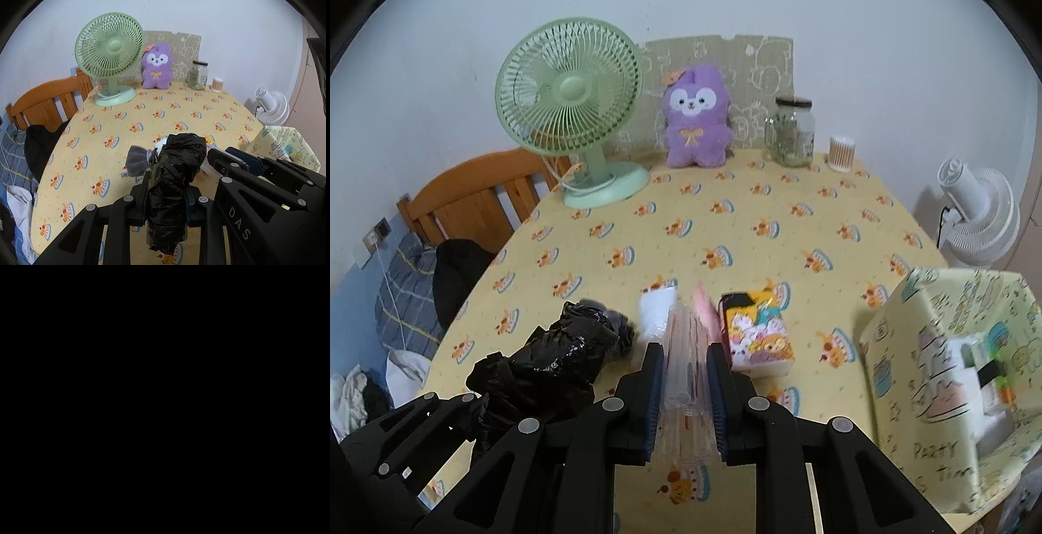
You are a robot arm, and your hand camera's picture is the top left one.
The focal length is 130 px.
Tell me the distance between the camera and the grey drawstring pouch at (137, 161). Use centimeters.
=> 20.6 cm
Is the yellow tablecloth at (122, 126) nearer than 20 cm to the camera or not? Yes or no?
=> no
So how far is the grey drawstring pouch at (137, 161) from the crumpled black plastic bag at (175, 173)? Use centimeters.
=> 13.1 cm
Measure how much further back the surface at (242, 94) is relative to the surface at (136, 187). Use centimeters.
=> 61.9 cm
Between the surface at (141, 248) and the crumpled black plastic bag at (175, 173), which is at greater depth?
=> the surface at (141, 248)
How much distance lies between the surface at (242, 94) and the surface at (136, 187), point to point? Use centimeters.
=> 92.4 cm
